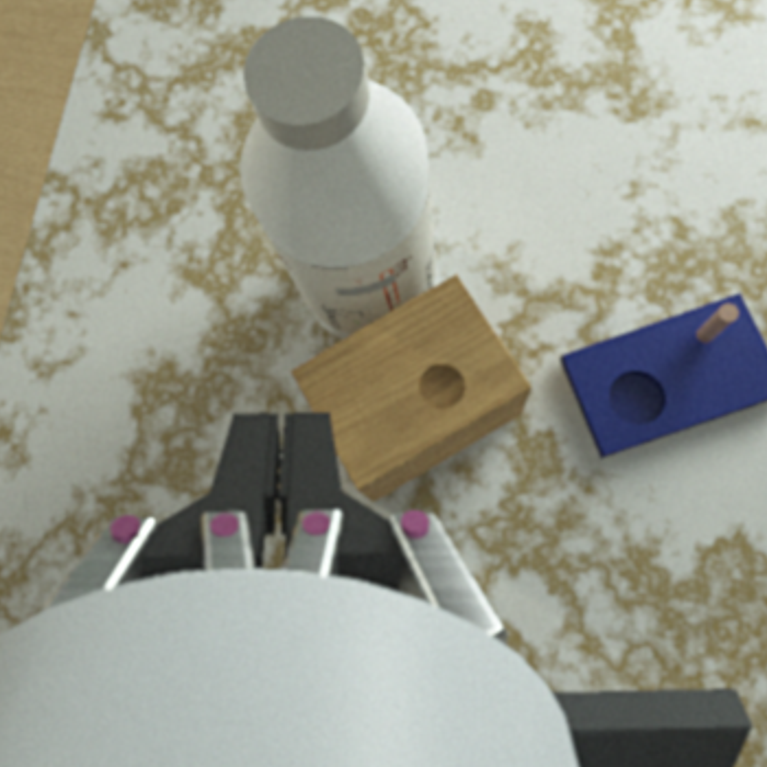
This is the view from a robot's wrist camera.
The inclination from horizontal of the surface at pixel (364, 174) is 64 deg.
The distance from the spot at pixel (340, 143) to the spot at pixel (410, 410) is 10.3 centimetres.
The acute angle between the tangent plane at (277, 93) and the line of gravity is 90 deg.
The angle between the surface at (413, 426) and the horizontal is 0 deg.
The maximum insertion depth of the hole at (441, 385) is 0.4 centimetres.
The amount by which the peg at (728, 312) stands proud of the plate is 2.9 centimetres.
